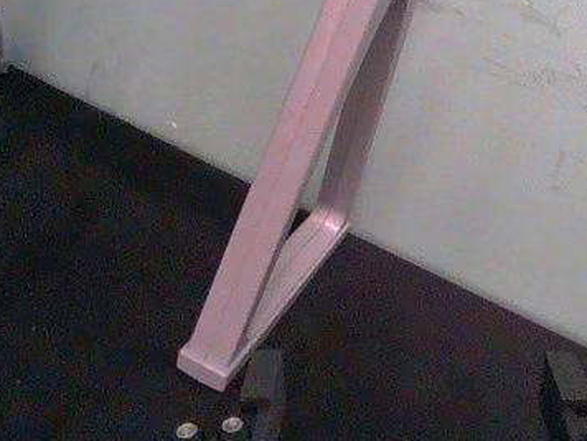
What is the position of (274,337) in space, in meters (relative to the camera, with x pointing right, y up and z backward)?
(-0.009, -0.060, -0.349)

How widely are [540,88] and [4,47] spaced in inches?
15.57

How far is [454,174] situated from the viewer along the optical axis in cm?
41.0

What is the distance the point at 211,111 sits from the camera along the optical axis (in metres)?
0.467

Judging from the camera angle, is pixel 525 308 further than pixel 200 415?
Yes

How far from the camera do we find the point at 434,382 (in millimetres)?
352

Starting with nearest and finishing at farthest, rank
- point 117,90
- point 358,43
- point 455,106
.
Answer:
point 358,43 → point 455,106 → point 117,90

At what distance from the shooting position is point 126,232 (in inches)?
15.32

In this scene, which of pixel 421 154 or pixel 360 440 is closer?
pixel 360 440

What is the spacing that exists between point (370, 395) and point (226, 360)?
77mm

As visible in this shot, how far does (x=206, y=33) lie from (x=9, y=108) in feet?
0.469

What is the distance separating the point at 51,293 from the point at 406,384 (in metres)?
0.183

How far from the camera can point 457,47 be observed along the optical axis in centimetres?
37.7

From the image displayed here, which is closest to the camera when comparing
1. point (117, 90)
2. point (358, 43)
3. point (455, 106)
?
point (358, 43)

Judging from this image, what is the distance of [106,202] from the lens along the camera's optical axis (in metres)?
0.406

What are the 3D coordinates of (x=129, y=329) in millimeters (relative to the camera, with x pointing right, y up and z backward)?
(-77, -51, -329)

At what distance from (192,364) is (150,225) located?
11.5 cm

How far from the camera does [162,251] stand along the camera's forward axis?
382 millimetres

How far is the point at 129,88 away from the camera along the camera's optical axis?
19.13 inches

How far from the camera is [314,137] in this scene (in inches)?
10.62

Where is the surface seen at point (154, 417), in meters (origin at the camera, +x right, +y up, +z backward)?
(-0.057, -0.082, -0.291)

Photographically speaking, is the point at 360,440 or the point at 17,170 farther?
the point at 17,170

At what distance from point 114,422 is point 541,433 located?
0.215m
